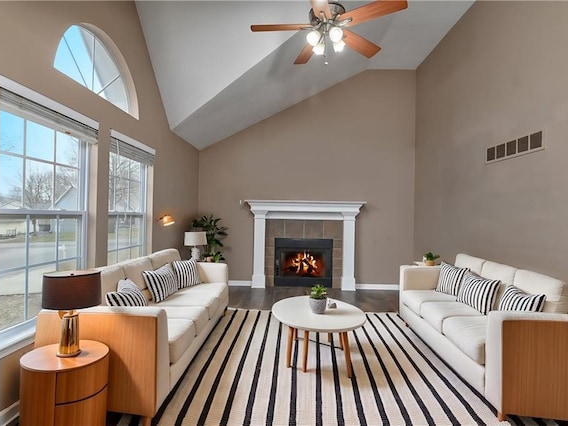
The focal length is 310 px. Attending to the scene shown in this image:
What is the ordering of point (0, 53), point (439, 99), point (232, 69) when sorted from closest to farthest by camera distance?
point (0, 53) < point (232, 69) < point (439, 99)

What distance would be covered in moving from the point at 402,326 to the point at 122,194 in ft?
12.0

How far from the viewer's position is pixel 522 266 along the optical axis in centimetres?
306

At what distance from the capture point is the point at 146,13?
3.56 metres

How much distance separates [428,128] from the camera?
5.12 meters

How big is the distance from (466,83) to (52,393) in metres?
5.13

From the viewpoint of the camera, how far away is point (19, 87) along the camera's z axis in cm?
198

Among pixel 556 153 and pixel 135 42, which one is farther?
pixel 135 42

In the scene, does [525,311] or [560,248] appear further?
[560,248]

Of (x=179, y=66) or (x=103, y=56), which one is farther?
(x=179, y=66)

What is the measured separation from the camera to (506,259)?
130 inches

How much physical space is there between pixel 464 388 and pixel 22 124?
12.5ft

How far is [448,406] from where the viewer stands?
215 cm

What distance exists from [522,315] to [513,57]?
106 inches

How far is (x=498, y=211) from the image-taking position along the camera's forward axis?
342 cm

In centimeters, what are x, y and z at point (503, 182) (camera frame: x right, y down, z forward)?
(237, -33, 334)

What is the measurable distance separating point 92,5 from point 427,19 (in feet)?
13.3

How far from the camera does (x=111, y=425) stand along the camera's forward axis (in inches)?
74.9

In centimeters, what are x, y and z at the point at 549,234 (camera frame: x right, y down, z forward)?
(235, 19, 274)

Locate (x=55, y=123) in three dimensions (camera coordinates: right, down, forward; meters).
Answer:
(-1.75, -0.68, 2.31)

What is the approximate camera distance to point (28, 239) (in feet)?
7.27

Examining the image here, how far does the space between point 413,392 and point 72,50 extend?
3932 mm

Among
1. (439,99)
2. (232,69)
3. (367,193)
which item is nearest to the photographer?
(232,69)
